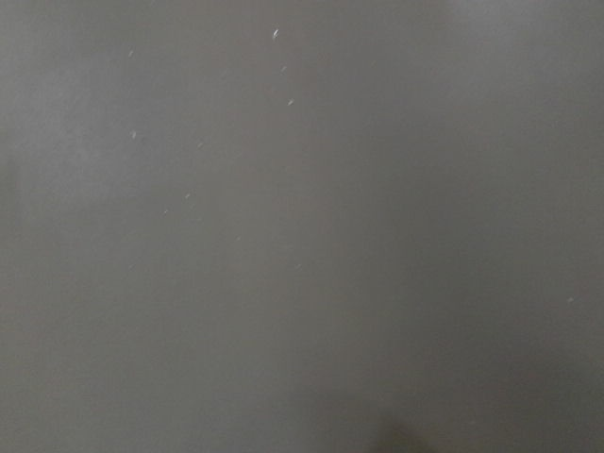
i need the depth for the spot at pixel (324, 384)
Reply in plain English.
The depth of the spot at pixel (324, 384) is 348 millimeters.
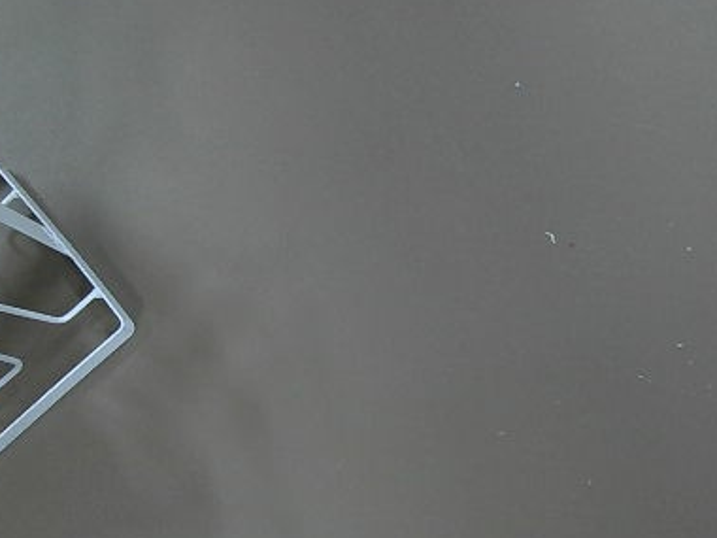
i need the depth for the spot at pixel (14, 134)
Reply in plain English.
The depth of the spot at pixel (14, 134) is 526 millimeters.
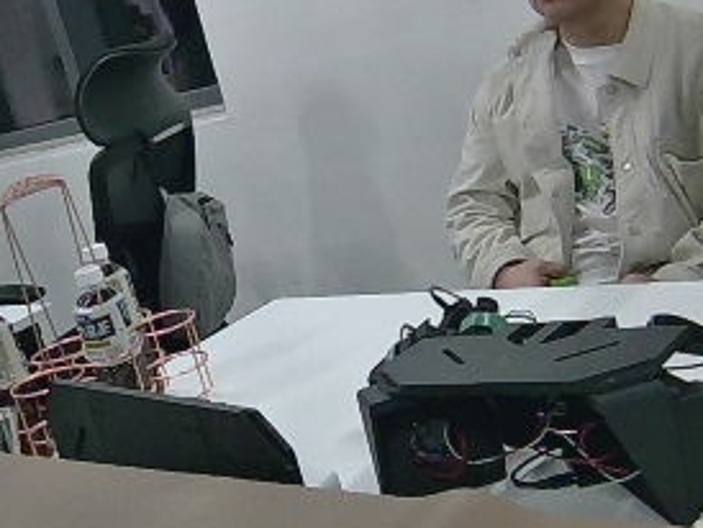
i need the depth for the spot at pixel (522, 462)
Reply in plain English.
The depth of the spot at pixel (522, 462) is 1054 millimeters.
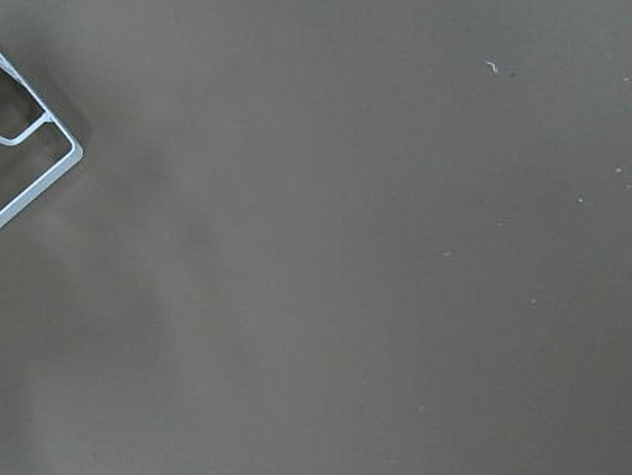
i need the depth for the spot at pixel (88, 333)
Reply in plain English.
The depth of the spot at pixel (88, 333) is 385 millimeters.
